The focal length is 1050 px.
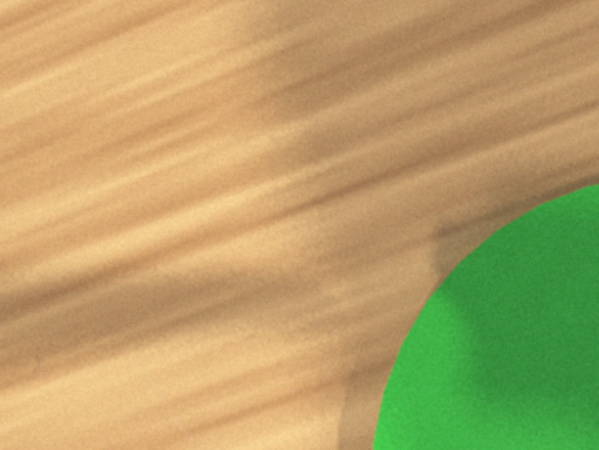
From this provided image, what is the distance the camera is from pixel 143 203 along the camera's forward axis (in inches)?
7.56

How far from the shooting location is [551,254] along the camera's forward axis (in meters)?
0.158

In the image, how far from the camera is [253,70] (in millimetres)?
189

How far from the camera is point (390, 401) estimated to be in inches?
6.43

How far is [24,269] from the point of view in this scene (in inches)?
7.83

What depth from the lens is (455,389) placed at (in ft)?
0.524
